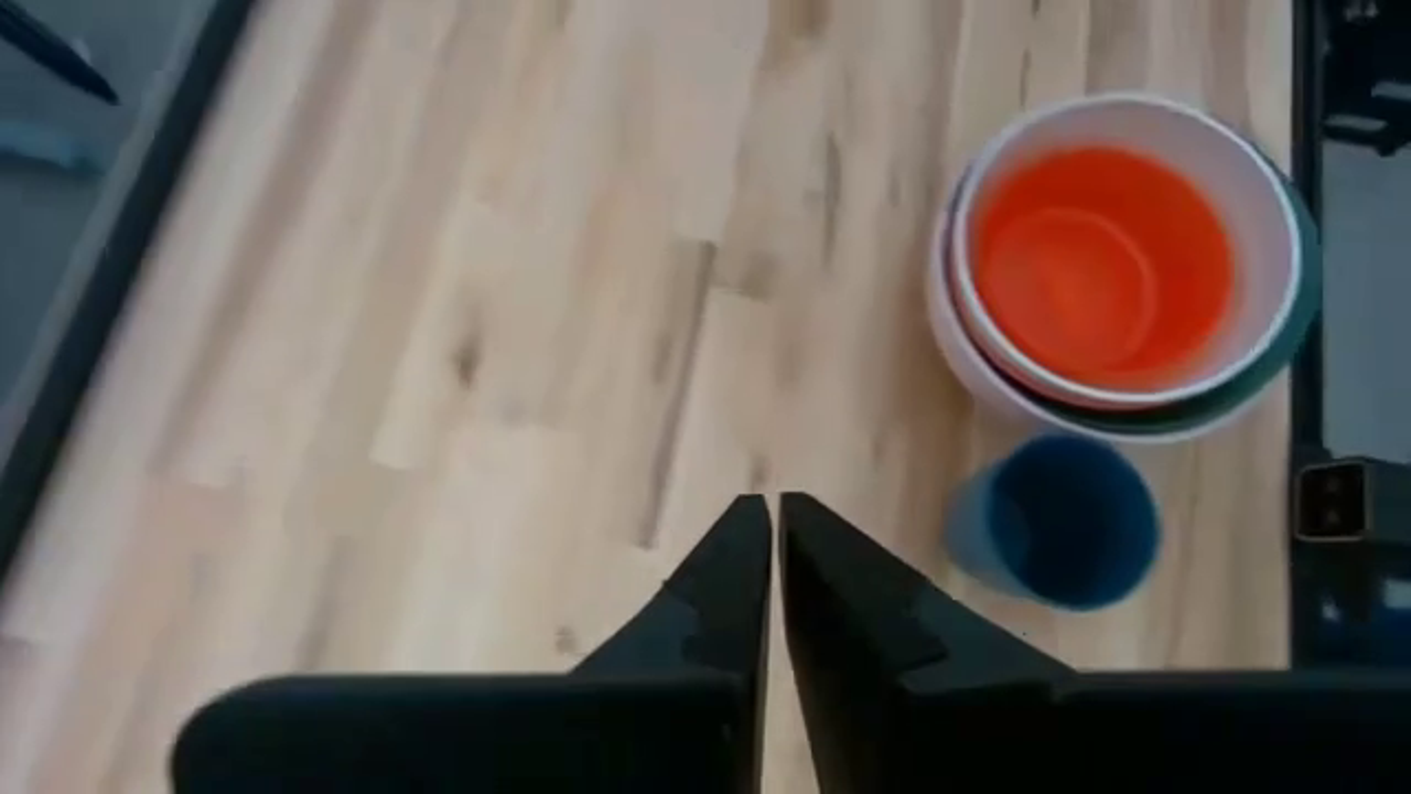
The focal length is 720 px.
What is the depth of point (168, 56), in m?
0.48
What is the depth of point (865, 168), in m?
0.47
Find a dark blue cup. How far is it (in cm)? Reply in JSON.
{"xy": [1050, 519], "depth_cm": 38.3}
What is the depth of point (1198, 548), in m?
0.41
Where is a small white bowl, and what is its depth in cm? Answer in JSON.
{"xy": [1138, 122], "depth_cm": 34.3}
